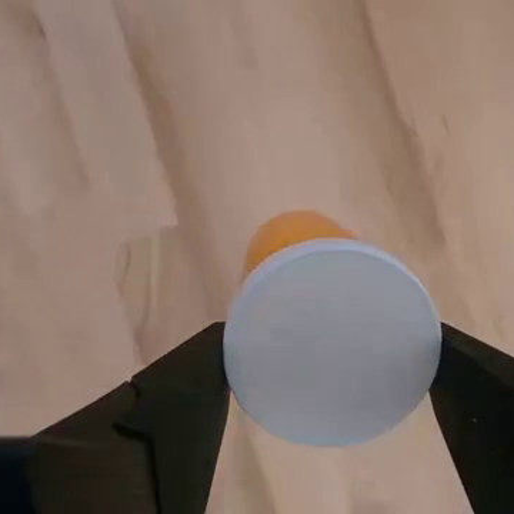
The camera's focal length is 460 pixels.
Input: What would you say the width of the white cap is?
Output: approximately 0.042 m
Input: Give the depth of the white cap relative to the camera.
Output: approximately 0.087 m
